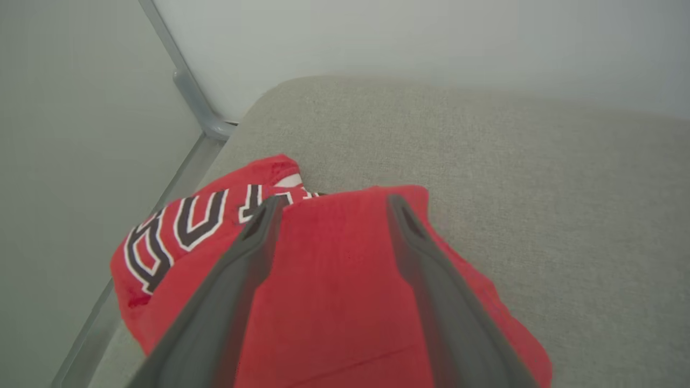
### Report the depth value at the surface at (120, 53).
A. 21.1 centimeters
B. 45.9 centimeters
B

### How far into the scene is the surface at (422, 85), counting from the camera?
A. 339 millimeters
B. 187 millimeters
A

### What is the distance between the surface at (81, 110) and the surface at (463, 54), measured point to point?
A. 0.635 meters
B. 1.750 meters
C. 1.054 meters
A

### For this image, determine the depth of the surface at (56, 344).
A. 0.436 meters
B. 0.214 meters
A

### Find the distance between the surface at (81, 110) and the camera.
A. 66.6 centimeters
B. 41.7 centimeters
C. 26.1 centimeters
B

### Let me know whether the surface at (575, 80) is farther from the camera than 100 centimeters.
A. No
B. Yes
A

